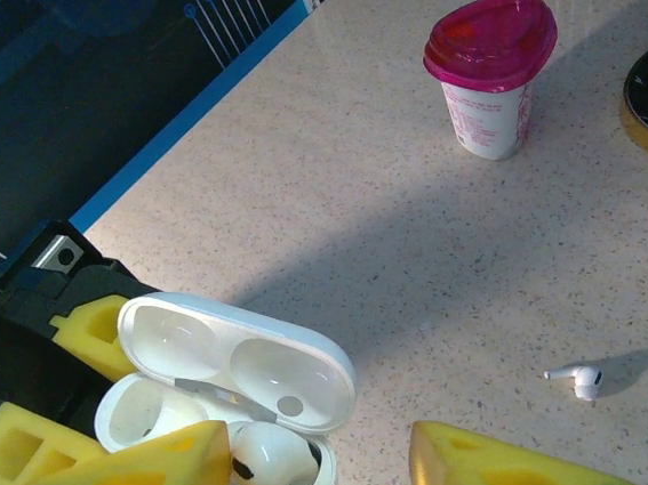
Q1. Given that the pink-lidded cup at (x=486, y=51) won't move, must the earbud at (x=274, y=461) go left or right to reach it?
[A] right [B] left
A1. A

Q2. Compared with the pink-lidded cup at (x=486, y=51), is the earbud at (x=274, y=461) closer to the camera or farther from it?
[A] farther [B] closer
A2. B

Q3. If someone slid the earbud at (x=274, y=461) over to the pink-lidded cup at (x=486, y=51), would it travel up or down in the frame?
[A] down [B] up
A3. B

